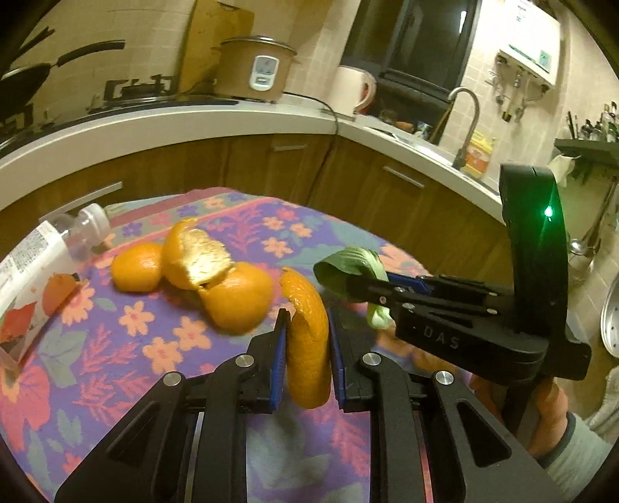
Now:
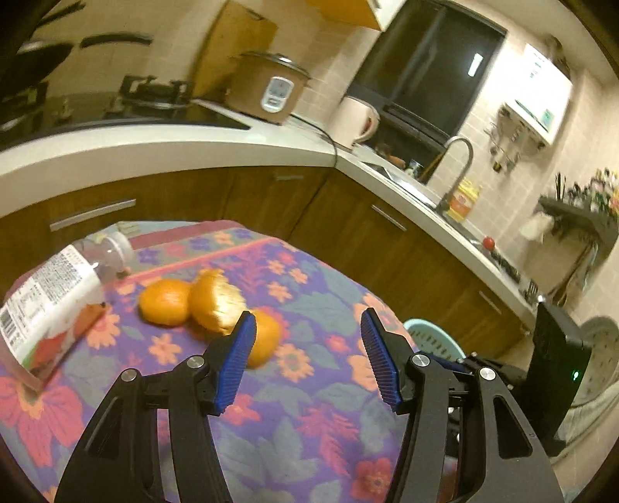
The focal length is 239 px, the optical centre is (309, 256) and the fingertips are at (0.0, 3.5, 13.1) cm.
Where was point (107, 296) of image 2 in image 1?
[84, 271]
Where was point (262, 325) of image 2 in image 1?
[247, 279]
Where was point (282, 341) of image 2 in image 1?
[280, 298]
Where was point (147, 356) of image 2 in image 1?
[117, 328]
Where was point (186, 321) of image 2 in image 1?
[160, 284]
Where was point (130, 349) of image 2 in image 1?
[101, 322]
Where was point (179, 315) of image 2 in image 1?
[152, 279]
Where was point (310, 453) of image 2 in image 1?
[319, 447]
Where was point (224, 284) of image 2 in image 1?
[205, 241]
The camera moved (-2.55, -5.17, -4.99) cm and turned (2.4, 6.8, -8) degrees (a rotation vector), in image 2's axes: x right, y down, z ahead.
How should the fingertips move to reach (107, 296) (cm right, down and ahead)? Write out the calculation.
Same point in image 1: (84, 271)
Lens distortion: too large to triangulate
Depth by eye ≈ 17.7 cm
Right of the camera ≈ -20.9 cm
Down from the camera ≈ 4.2 cm
Offset = (right, down, depth) − fingertips = (-20.9, 4.2, 17.7) − (0.0, 3.5, 13.1) = (-20.9, 0.7, 4.6) cm
Would closing now pinch that exact spot? no
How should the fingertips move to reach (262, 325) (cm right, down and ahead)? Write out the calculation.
Same point in image 1: (247, 279)
Lens distortion: small
Without the rotation = (247, 279) rotated by (-2.4, -6.8, 8) degrees = (212, 279)
Parallax in x = 212 − 262 = -50 px
Pixels from centre = 212 − 309 = -97 px
Depth = (focal length × move right − pixels from centre × move ahead) ÷ parallax = (239 × (-2.55) − (-97) × (-4.99)) ÷ (-50) = (-609.45 − 484.03) ÷ (-50) = -1093.48 ÷ (-50) = 21.9 cm
Right of the camera ≈ -4.5 cm
Down from the camera ≈ 6.7 cm
Offset = (right, down, depth) − fingertips = (-4.5, 6.7, 21.9) − (0.0, 3.5, 13.1) = (-4.5, 3.2, 8.8) cm
Would closing now pinch that exact spot? no
